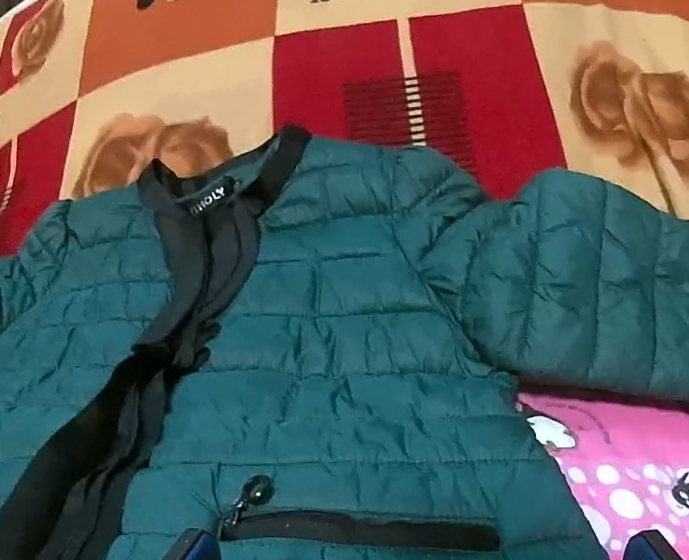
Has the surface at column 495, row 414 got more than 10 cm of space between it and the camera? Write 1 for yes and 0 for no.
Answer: 1
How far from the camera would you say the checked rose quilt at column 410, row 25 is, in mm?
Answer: 450 mm.
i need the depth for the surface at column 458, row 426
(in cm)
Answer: 22.4 cm.
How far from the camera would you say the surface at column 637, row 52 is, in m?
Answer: 0.411 m.
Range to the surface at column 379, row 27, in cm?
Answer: 45.4 cm.
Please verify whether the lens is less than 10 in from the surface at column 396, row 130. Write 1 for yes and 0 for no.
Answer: 0
